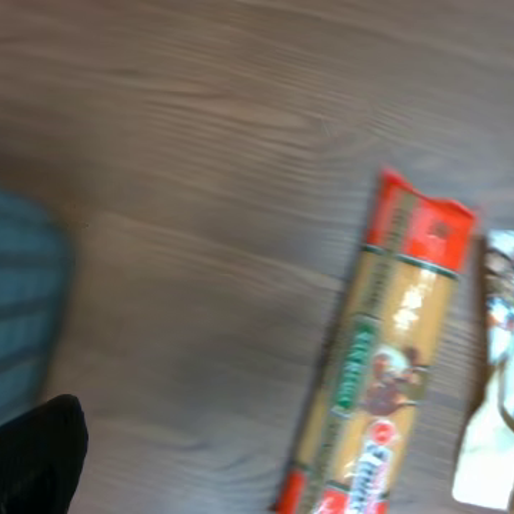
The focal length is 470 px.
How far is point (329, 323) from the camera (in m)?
0.39
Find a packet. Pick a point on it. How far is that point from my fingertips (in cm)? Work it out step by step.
Where the fingertips would meet: pixel (318, 422), depth ≈ 9.5 cm
Packet: pixel (351, 447), depth ≈ 35.3 cm
Forward = object depth - fingertip depth = 35.3 - 9.5 = 25.8 cm
Right of the fingertips ≈ 2.3 cm
Down from the fingertips ≈ 11.0 cm
Distance = sqrt(forward^2 + right^2 + down^2) = sqrt(25.8^2 + 2.3^2 + 11.0^2) = 28.1 cm
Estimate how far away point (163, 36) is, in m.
0.40
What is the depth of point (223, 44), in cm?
39.7
